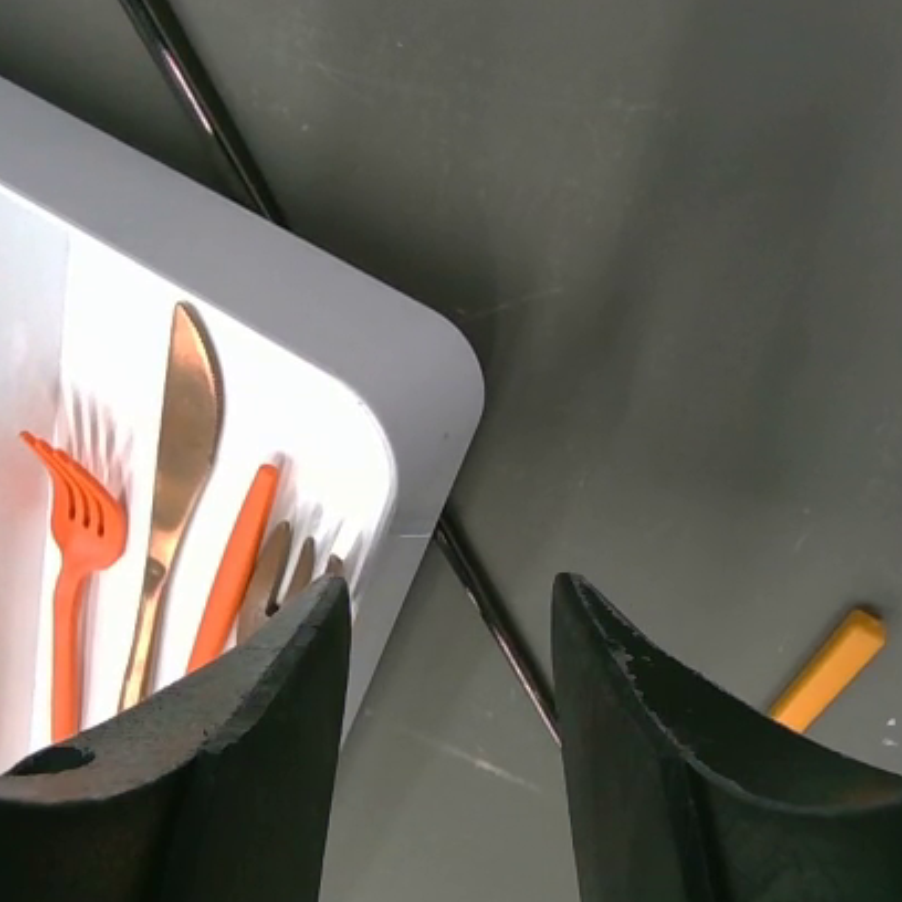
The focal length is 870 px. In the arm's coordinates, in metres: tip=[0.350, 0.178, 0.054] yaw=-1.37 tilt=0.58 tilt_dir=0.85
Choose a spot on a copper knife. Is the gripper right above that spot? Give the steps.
Copper knife: at (193, 403)
Where the gripper would land: (520, 501)
Offset right in the image: about -0.075 m
Offset up in the image: about 0.014 m
Image right, in the arm's axes = (cos(yaw), sin(yaw)) = (cos(-1.37), sin(-1.37)) = (0.199, -0.980)
Image up, in the arm's axes = (-sin(yaw), cos(yaw)) = (0.980, 0.199)
Move = offset right * image right + offset up * image up = -0.075 * (0.199, -0.980) + 0.014 * (0.980, 0.199) = (-0.001, 0.076) m
Goal = tip + move = (0.350, 0.178) + (-0.001, 0.076) = (0.349, 0.254) m
Length of the move = sqrt((-0.001)^2 + 0.076^2) = 0.076 m
Lined up (within 0.02 m)? 0.076 >= 0.02, so no
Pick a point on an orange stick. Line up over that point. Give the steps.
Orange stick: at (856, 640)
Where the gripper would land: (520, 501)
Offset right in the image: about 0.069 m
Offset up in the image: about -0.014 m
Image right, in the arm's axes = (cos(yaw), sin(yaw)) = (cos(-1.37), sin(-1.37)) = (0.199, -0.980)
Image up, in the arm's axes = (-sin(yaw), cos(yaw)) = (0.980, 0.199)
Move = offset right * image right + offset up * image up = 0.069 * (0.199, -0.980) + (-0.014) * (0.980, 0.199) = (0.000, -0.070) m
Goal = tip + move = (0.350, 0.178) + (0.000, -0.070) = (0.350, 0.108) m
Length of the move = sqrt(0.000^2 + (-0.070)^2) = 0.070 m
Already lined up (within 0.02 m)? 0.070 >= 0.02, so no
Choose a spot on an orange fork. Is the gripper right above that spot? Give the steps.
Orange fork: at (89, 518)
Where the gripper would land: (520, 501)
Offset right in the image: about -0.113 m
Offset up in the image: about -0.023 m
Image right, in the arm's axes = (cos(yaw), sin(yaw)) = (cos(-1.37), sin(-1.37)) = (0.199, -0.980)
Image up, in the arm's axes = (-sin(yaw), cos(yaw)) = (0.980, 0.199)
Move = offset right * image right + offset up * image up = -0.113 * (0.199, -0.980) + (-0.023) * (0.980, 0.199) = (-0.045, 0.106) m
Goal = tip + move = (0.350, 0.178) + (-0.045, 0.106) = (0.305, 0.284) m
Length of the move = sqrt((-0.045)^2 + 0.106^2) = 0.115 m
Lined up (within 0.02 m)? 0.115 >= 0.02, so no
